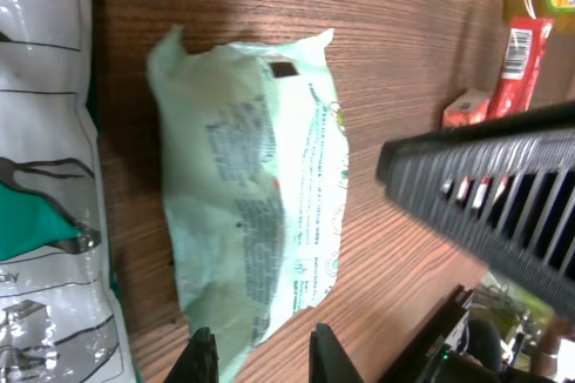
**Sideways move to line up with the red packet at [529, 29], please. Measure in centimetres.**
17.6 cm to the right.

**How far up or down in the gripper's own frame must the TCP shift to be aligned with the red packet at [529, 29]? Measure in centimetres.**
7.1 cm up.

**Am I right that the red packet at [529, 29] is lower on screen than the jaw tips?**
No.

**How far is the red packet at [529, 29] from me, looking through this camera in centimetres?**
Around 25.8 cm.

